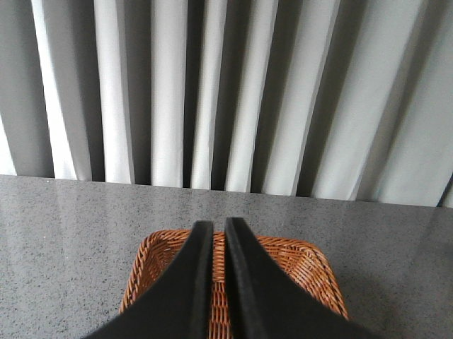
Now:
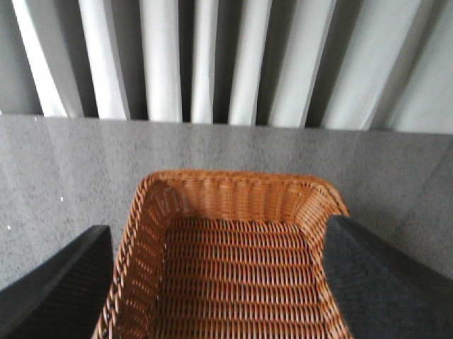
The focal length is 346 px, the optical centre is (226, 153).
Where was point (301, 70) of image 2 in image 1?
[291, 144]
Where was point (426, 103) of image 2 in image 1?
[406, 177]
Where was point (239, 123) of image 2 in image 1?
[235, 190]
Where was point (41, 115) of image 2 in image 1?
[53, 178]
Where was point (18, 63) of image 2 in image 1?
[39, 131]
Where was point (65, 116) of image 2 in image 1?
[75, 179]
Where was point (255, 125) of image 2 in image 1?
[249, 192]
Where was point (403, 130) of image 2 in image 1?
[387, 201]
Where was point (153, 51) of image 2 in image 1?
[161, 124]
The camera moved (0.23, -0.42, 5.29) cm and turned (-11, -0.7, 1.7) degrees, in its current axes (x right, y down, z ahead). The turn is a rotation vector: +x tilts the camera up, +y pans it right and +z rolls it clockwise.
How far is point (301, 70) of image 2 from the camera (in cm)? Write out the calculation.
Same point in image 1: (291, 144)
Lens distortion: small
Corrected for the turn = (291, 144) rotated by (11, 0.7, -1.7) degrees = (296, 74)
Shift in x = 296 − 301 = -5 px, too small to triangulate
Estimated depth ≈ 57.5 cm
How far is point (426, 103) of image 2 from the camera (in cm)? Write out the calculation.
Same point in image 1: (406, 177)
Lens distortion: small
Corrected for the turn = (406, 177) rotated by (11, 0.7, -1.7) degrees = (412, 105)
Shift in x = 412 − 426 = -14 px
Pixels from centre = 412 − 226 = 186 px
Depth = (focal length × move right − pixels from centre × move ahead) / shift = (346 × 0.23 − 186 × 5.29) / (-14) = (79.58 − 983.94) / (-14) = -904.36 / (-14) = 64.6 cm
